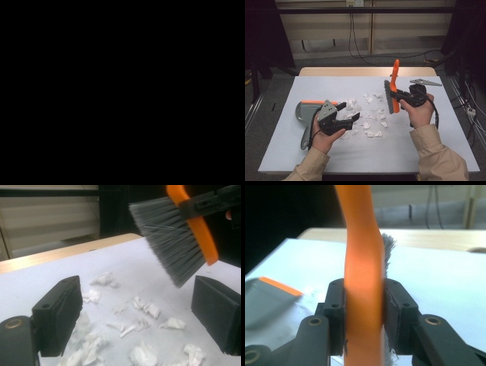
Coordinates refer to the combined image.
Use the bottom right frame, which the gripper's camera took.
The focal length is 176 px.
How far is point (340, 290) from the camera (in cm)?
9.0
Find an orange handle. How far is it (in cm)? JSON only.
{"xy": [364, 303], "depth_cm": 8.6}
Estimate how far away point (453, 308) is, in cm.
25.1
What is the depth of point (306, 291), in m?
0.381
